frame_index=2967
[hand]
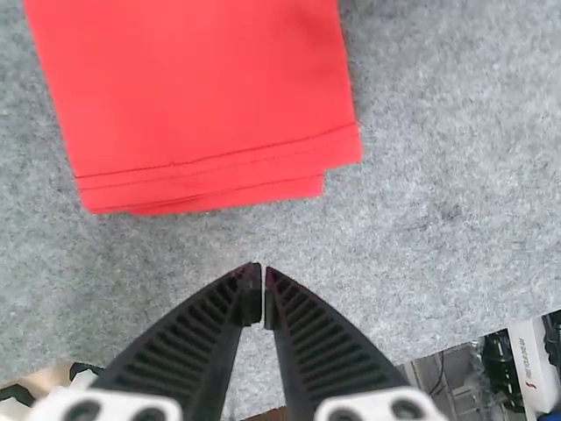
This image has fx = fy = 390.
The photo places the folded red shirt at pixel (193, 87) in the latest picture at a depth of 194 mm.
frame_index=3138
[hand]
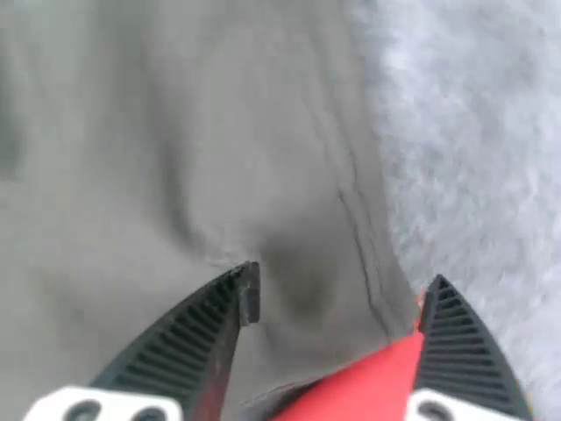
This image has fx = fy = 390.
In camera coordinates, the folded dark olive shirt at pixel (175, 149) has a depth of 141 mm.
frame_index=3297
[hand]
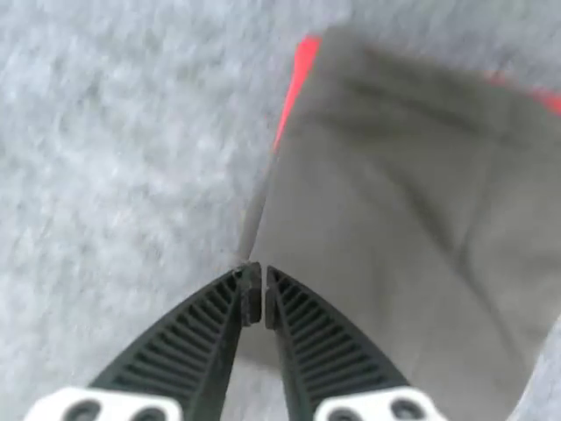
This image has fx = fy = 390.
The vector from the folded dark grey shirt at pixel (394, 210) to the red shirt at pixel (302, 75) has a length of 79 mm.
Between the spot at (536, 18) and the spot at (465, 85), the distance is 53 mm.
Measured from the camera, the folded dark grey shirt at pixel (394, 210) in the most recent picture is 194 mm away.
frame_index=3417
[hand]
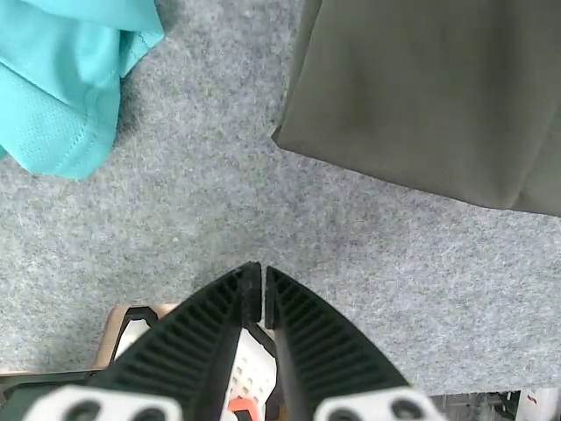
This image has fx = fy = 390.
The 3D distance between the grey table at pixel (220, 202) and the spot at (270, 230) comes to 32 mm.
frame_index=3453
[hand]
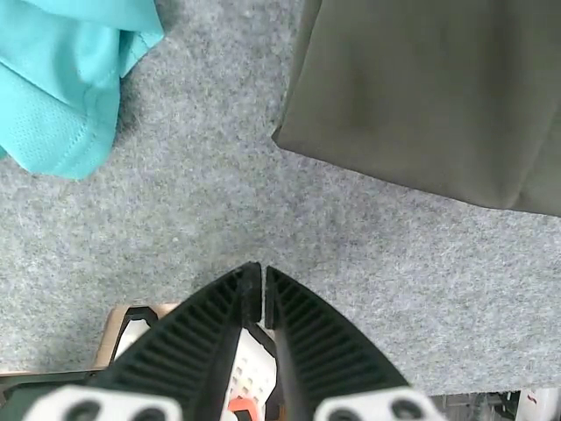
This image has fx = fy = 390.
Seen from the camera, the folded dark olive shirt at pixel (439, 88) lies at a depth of 154 mm.
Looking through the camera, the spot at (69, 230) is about 226 mm away.
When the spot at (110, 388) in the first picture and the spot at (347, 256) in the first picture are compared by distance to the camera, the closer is the spot at (110, 388) in the first picture.
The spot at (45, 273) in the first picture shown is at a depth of 243 mm.
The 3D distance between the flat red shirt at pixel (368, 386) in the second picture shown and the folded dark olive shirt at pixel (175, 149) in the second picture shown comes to 126 mm.
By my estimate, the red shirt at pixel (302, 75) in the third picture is 186 mm from the camera.
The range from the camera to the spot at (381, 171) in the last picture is 173 mm.
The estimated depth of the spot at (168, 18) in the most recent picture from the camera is 178 mm.
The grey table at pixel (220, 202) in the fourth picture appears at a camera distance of 216 mm.
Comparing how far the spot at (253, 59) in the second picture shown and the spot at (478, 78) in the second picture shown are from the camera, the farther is the spot at (478, 78) in the second picture shown.
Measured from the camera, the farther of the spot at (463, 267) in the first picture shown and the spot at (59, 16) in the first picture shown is the spot at (463, 267) in the first picture shown.
